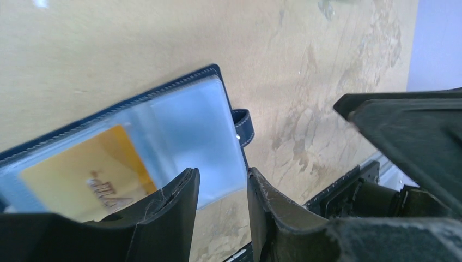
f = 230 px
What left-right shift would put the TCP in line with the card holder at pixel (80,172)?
left: 8.0 cm
